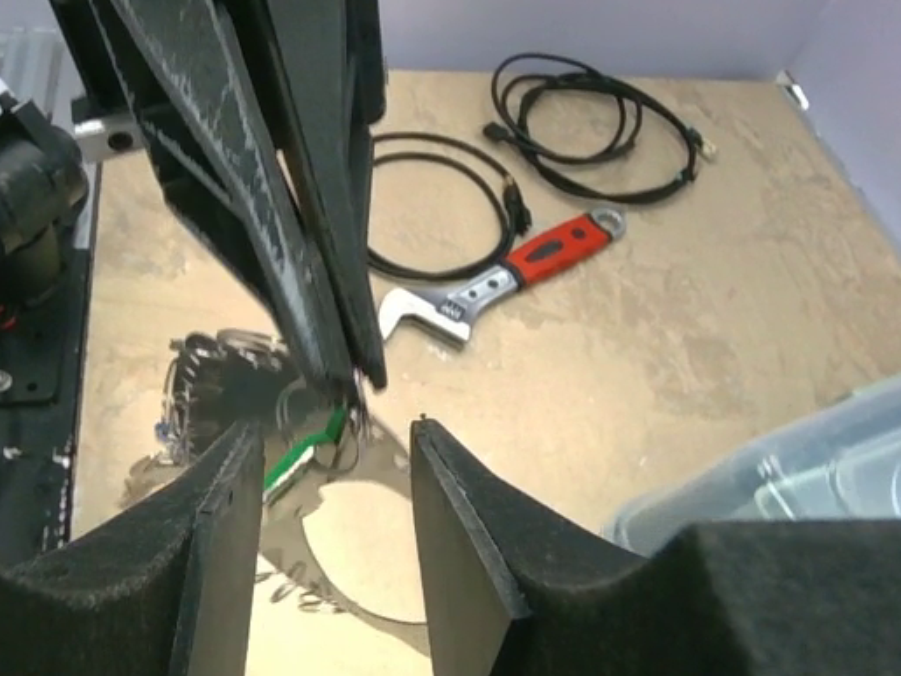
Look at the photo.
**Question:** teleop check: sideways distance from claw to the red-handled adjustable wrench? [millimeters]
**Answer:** Right by 75 mm.

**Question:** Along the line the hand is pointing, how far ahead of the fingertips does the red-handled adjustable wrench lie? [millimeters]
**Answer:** About 291 mm.

